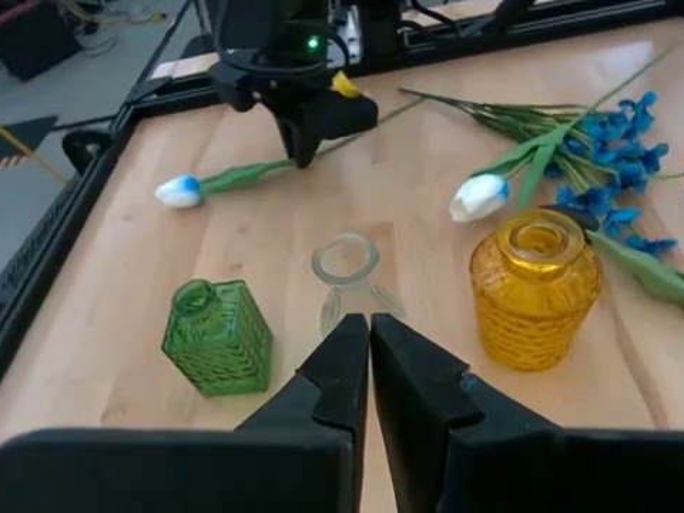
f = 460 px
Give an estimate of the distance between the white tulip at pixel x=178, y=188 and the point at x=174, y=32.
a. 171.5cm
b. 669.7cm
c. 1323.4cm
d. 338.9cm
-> d
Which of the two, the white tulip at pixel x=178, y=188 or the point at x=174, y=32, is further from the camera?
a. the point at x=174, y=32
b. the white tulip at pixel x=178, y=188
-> a
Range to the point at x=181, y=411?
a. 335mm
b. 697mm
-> a
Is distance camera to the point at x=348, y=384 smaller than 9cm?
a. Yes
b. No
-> a
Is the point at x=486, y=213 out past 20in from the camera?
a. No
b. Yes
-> a
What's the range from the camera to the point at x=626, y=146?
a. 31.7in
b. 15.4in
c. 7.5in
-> b
